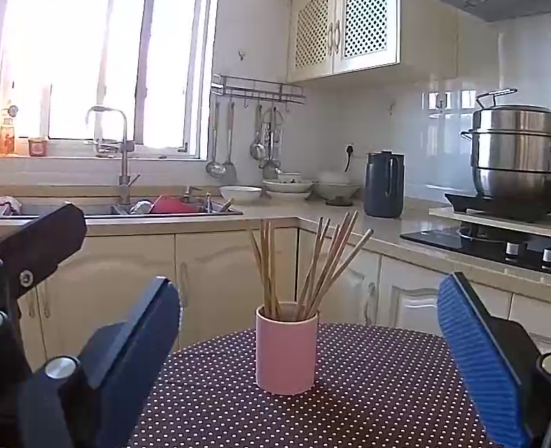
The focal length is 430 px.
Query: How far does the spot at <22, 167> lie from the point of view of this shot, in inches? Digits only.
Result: 58.3
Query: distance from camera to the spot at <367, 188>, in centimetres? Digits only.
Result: 152.6
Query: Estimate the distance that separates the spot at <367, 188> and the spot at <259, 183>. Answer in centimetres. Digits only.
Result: 63.6
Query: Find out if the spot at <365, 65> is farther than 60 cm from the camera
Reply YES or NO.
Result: YES
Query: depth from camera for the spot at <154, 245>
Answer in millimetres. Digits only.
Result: 1235
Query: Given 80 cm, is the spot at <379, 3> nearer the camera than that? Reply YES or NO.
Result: NO
